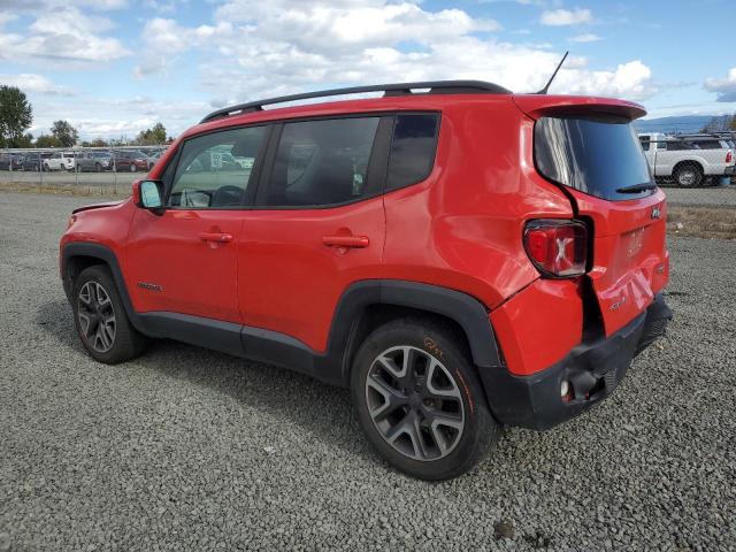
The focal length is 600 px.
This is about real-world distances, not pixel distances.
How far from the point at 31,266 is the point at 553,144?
7971mm

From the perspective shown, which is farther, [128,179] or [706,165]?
[128,179]

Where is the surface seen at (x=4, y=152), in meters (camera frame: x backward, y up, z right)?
(-28.59, 5.85, -17.21)

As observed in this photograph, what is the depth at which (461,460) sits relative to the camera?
2742 mm

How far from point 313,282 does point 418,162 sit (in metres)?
0.81

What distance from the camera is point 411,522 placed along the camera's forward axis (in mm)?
2598

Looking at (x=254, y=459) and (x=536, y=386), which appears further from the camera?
(x=254, y=459)

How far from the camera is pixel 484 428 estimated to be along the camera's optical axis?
2664 millimetres

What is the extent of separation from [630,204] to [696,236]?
810cm

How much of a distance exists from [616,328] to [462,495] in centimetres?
105

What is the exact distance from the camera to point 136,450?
10.6ft

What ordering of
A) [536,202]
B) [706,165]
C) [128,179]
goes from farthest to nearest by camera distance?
[128,179] → [706,165] → [536,202]

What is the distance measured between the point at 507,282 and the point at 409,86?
3.77ft

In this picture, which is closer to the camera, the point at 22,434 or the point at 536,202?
the point at 536,202

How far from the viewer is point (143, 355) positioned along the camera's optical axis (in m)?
4.70

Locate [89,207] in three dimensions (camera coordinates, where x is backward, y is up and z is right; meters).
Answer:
(-4.80, 0.54, -2.22)

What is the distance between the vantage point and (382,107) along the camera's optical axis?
301 cm

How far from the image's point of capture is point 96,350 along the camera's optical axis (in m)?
4.56

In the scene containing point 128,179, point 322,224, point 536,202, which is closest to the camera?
point 536,202

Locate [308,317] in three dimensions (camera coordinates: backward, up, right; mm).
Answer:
(-3182, -221, -312)

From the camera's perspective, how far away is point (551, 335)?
2537mm

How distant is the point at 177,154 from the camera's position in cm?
409

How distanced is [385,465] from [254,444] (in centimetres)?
74
